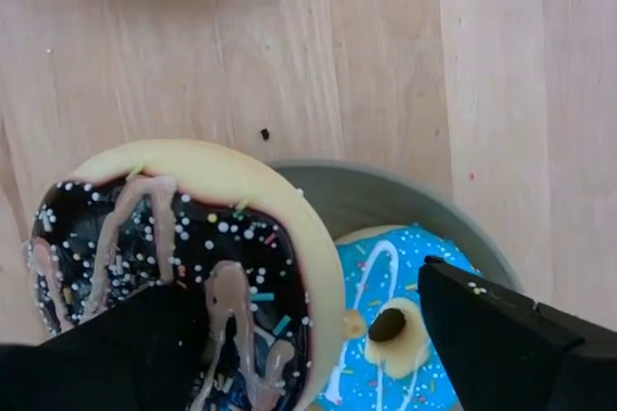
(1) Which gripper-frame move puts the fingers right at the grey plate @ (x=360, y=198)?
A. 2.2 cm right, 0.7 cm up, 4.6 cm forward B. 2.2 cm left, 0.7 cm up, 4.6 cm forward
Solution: A.
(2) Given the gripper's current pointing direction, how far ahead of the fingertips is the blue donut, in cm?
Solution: 1.9 cm
